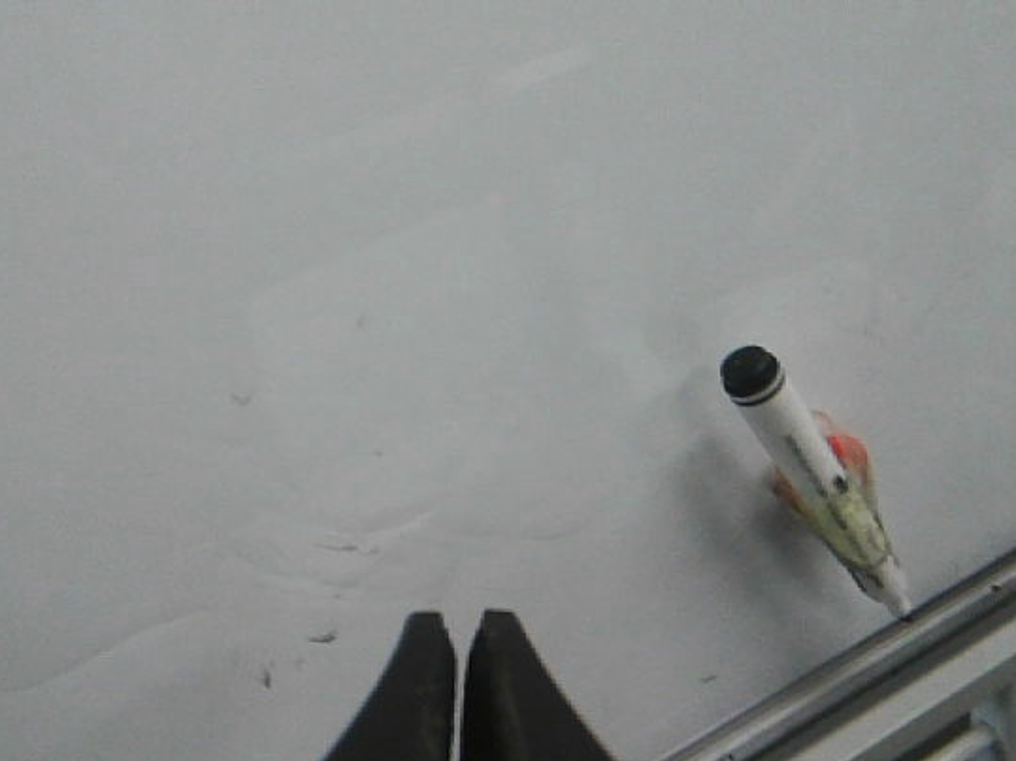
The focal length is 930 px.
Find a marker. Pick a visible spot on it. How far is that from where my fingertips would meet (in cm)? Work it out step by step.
Where the fingertips would meet: at (458, 678), depth: about 11.6 cm
Marker: at (834, 503), depth: about 26.5 cm
Ahead = object depth - fingertip depth = 26.5 - 11.6 = 14.9 cm
Right of the fingertips: about 10.6 cm
Down from the fingertips: about -0.8 cm
Distance = sqrt(ahead^2 + right^2 + down^2) = sqrt(14.9^2 + 10.6^2 + (-0.8)^2) = 18.3 cm
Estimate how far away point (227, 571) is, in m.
0.224
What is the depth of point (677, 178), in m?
0.231
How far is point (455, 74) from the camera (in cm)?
20.1
